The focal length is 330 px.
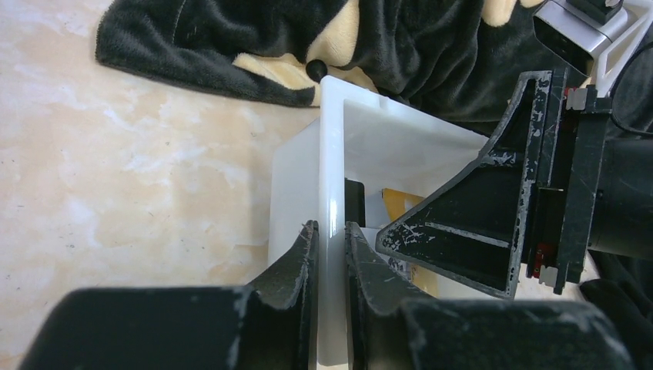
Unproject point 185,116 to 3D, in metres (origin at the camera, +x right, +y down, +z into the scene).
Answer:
(-0.094, -0.044, 0.214)

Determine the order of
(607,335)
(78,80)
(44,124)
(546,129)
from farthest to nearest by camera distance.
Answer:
(78,80), (44,124), (546,129), (607,335)

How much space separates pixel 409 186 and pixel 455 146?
0.056 meters

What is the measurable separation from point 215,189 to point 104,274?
0.071 meters

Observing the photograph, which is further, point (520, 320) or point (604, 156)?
point (604, 156)

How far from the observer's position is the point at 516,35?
1.030 ft

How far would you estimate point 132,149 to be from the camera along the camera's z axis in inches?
7.27

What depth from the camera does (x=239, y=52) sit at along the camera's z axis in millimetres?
260

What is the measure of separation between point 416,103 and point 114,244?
0.327 meters

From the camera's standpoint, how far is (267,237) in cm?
20.3

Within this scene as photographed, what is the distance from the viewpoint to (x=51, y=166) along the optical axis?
15.9cm

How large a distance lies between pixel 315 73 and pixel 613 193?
0.225 meters

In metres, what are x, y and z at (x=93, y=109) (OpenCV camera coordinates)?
(-0.133, -0.042, 0.184)

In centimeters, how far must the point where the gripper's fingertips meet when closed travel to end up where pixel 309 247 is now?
3.9

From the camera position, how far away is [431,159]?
223 mm

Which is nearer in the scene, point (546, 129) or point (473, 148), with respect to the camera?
point (546, 129)

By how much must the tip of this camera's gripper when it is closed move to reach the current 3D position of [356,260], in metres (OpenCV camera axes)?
(0.007, 0.003, -0.049)

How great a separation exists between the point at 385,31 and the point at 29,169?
0.258m

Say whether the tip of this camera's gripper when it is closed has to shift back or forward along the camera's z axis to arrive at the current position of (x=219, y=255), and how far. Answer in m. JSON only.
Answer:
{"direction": "forward", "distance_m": 0.033}

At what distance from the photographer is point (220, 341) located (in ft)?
0.107

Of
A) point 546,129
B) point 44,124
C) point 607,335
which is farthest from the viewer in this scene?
point 44,124

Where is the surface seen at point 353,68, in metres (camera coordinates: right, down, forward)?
(0.021, -0.112, 0.320)

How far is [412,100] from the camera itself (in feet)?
1.252

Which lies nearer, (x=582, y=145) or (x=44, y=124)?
(x=582, y=145)

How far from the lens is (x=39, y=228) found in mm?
145

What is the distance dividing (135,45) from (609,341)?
0.831 ft

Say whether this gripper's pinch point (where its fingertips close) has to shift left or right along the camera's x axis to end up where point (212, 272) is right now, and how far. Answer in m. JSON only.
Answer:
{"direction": "left", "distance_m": 0.063}
